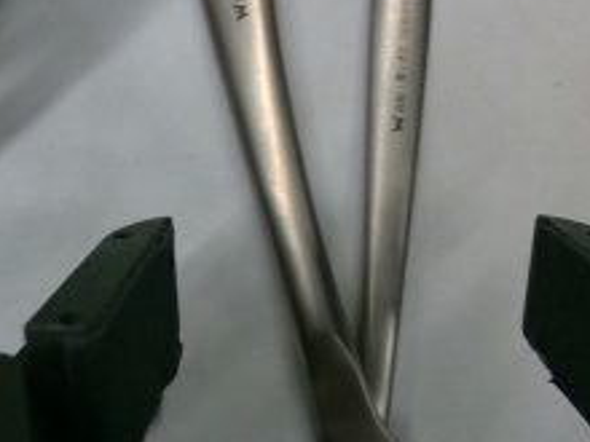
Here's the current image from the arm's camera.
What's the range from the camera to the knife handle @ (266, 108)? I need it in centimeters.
12.2 centimeters or so.
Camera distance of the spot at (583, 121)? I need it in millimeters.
I'd say 130 millimeters.
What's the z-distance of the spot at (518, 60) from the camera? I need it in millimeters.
About 129 millimeters.
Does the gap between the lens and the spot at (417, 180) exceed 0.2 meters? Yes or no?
No
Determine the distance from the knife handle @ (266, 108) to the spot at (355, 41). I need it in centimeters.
Around 2.5 centimeters, point to point.
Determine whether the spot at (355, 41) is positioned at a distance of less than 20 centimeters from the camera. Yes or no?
Yes
